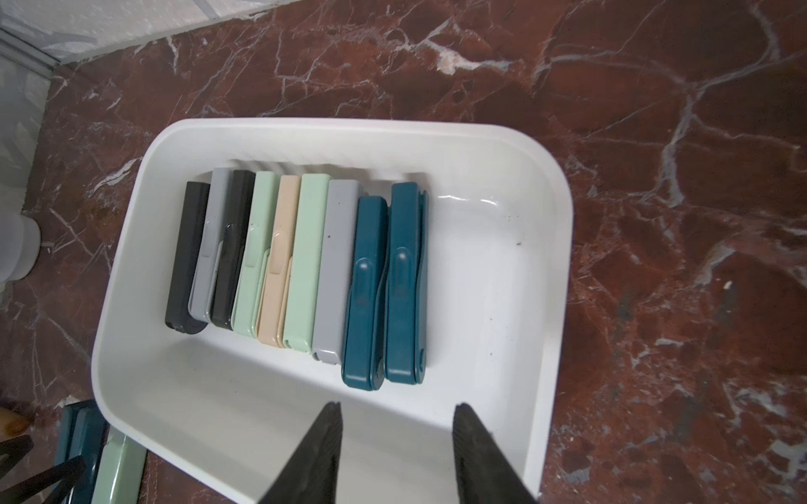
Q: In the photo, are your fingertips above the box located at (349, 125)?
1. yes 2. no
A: 2
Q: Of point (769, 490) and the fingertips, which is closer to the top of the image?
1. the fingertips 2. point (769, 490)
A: 1
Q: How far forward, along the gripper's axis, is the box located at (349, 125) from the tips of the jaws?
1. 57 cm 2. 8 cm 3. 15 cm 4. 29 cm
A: 3
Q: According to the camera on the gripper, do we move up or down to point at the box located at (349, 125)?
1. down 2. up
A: 2
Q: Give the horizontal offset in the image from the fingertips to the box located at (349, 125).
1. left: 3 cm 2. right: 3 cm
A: 1
